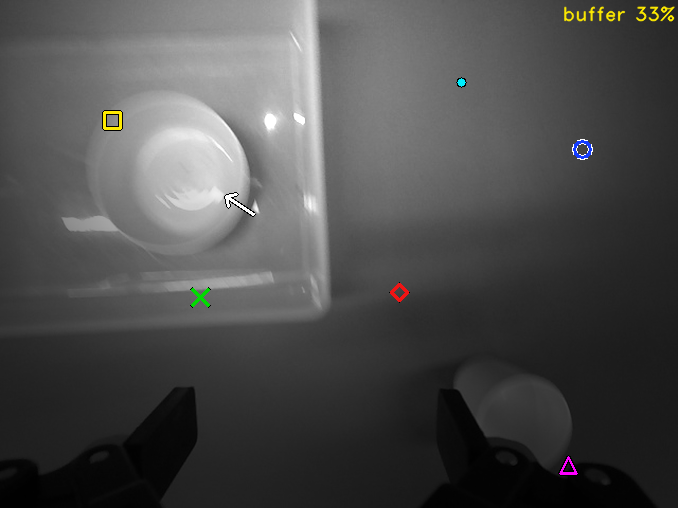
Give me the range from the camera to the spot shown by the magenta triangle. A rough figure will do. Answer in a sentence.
The distance between the lens and the spot shown by the magenta triangle is 0.41 m.
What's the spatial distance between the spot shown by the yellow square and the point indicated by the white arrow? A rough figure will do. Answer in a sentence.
From the spot shown by the yellow square to the point indicated by the white arrow it is 0.12 m.
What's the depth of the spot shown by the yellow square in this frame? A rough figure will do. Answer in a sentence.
The camera is separated from the spot shown by the yellow square by 0.36 m.
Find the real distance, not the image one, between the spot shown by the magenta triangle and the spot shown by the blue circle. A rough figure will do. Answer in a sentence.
A straight line from the spot shown by the magenta triangle to the spot shown by the blue circle would be 0.31 m long.
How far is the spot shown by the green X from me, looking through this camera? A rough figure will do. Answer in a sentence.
The scene depth at the spot shown by the green X is 0.36 m.
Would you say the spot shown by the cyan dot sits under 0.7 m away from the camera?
Yes.
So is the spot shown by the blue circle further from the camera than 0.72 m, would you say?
No.
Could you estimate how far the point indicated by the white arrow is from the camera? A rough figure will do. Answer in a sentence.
The estimated depth of the point indicated by the white arrow from the camera is 0.37 m.
